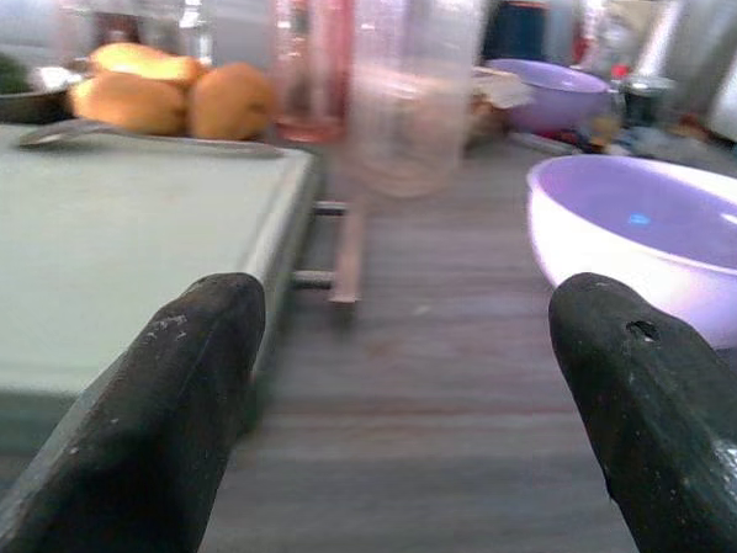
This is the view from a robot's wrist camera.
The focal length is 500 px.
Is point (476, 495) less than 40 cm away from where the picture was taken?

yes

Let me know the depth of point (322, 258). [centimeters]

27.3 cm

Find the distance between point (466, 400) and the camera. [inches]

7.5 in

